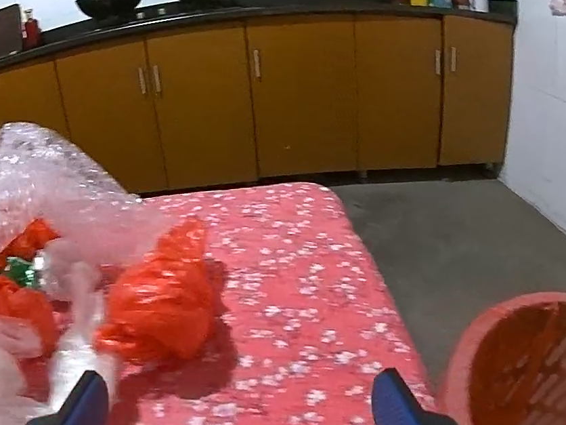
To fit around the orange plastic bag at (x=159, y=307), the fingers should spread 6 cm.
